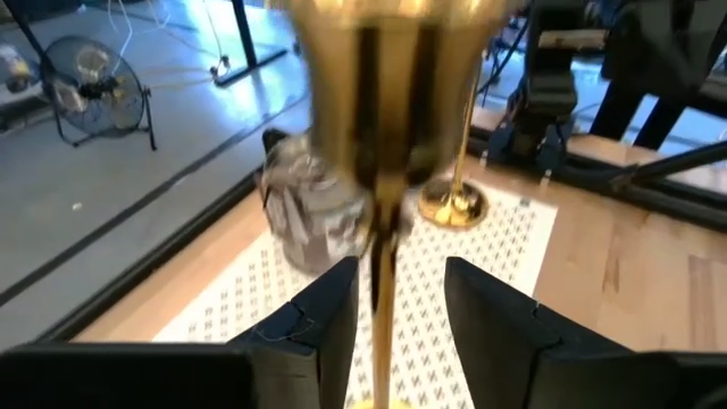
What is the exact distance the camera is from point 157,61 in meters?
3.115

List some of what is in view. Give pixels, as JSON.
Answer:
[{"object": "slim gold stem", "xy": [383, 297]}]

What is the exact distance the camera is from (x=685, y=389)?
35mm

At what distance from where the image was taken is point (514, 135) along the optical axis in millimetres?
627

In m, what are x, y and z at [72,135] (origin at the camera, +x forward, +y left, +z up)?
(2.319, 1.881, 0.462)

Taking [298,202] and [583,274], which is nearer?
[298,202]

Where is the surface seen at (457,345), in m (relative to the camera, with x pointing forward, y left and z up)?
(0.095, -0.023, -0.036)

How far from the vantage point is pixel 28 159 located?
2.147 m

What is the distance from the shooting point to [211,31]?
3.621 meters

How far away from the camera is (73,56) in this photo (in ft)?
6.610

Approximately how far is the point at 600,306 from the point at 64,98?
276.9cm

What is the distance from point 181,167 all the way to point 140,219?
1.357 feet

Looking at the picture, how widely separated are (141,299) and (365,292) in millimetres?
347

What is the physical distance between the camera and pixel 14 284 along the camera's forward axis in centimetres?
152.1

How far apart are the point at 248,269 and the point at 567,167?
54.3 cm

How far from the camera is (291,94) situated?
2715mm

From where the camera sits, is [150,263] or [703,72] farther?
[150,263]

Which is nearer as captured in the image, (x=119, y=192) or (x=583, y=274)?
(x=583, y=274)
